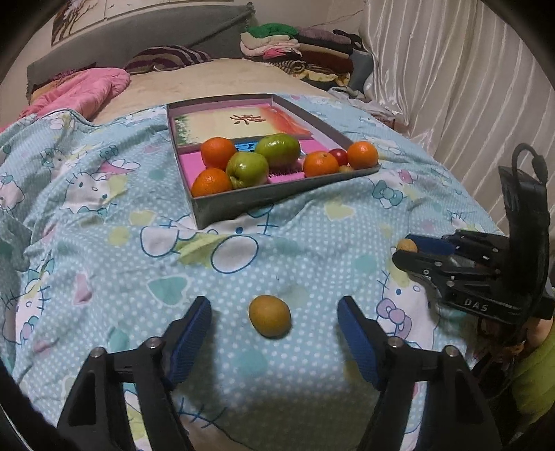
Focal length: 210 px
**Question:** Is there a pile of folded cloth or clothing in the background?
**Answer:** Yes, there is a stack of folded fabric at the back.

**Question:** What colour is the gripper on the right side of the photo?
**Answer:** Black.

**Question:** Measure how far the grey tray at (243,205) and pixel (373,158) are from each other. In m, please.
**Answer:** ~0.163 m

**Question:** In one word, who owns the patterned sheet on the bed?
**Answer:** Unknown.

